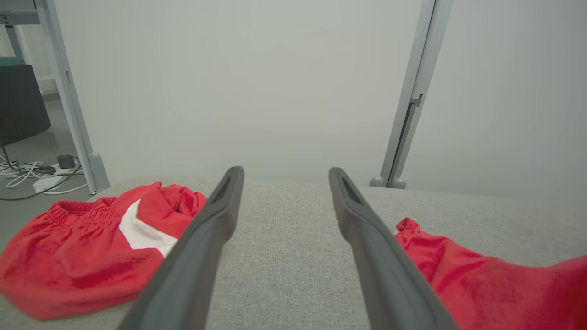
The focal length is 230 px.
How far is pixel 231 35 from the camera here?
57.2 centimetres

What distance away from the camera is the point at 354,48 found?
0.567 metres

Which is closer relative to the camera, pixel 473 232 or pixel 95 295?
pixel 95 295

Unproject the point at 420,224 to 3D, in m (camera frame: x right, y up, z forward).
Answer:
(0.178, -0.091, 0.313)

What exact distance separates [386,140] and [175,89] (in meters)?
0.632

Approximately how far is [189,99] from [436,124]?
28.05 inches

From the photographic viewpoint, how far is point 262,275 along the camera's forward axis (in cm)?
22.9

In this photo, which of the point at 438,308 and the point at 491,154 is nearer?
the point at 438,308

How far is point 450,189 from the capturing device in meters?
0.713

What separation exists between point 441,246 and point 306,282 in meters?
0.147

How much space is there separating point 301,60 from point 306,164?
30.3 centimetres

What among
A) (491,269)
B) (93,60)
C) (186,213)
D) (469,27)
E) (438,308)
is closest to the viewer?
(438,308)

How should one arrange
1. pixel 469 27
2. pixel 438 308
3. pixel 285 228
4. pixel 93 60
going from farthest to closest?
pixel 93 60 > pixel 469 27 > pixel 285 228 > pixel 438 308

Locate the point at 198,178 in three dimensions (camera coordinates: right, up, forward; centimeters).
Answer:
(-18.7, -3.6, 43.8)

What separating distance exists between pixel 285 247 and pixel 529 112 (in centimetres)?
77.9

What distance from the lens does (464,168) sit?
0.679 meters

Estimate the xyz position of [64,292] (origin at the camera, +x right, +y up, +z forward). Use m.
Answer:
(-0.194, -0.112, 0.177)

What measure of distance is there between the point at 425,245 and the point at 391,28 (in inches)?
20.66

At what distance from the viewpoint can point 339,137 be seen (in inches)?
26.25

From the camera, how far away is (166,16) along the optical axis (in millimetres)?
561

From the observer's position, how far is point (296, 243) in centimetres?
27.1

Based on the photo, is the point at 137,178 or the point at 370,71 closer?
the point at 137,178

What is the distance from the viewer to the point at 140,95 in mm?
652
